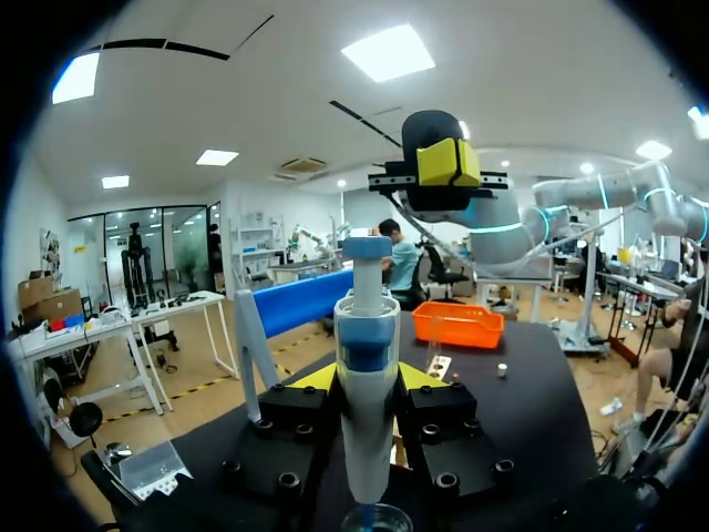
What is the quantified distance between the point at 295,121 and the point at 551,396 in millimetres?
3221

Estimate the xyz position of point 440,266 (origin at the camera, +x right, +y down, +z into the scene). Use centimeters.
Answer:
(103.5, -14.8, 315.7)

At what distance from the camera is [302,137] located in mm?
2872

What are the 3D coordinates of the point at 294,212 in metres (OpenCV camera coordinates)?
(-1.762, -1.603, 5.473)

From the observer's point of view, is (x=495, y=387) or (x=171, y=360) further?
(x=171, y=360)

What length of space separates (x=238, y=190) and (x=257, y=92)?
10.319 feet

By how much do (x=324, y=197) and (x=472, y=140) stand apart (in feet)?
14.360

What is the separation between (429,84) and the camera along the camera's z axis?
1681mm

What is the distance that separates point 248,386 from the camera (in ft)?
1.105

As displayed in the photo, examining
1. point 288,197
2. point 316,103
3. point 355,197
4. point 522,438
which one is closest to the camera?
point 522,438

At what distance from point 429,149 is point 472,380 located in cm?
52.1

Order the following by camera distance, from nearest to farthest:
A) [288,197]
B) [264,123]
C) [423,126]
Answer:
[423,126], [264,123], [288,197]

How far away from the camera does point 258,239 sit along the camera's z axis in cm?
473.3

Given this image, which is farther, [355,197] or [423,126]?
[355,197]

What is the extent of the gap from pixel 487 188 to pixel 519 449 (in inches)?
15.51

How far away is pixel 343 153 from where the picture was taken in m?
3.672

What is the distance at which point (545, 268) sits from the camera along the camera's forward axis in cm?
404.3

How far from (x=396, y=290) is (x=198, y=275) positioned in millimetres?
5236

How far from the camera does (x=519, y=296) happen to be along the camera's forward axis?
3.648 meters

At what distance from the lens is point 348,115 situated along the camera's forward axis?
2.365 m

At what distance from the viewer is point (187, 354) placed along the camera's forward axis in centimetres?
200.0

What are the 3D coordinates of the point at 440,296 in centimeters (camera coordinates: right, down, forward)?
(125.9, 32.5, 383.2)

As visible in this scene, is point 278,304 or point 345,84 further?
point 345,84
